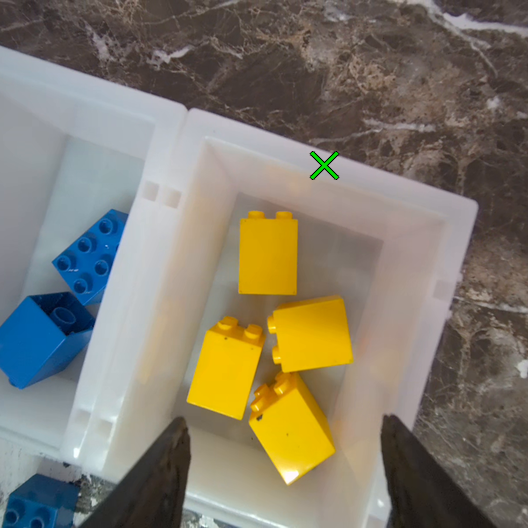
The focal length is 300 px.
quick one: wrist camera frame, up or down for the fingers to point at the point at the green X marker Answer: up
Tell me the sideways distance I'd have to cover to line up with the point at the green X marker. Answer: right 1.7 cm
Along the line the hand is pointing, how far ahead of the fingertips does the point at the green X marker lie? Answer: about 5.7 cm
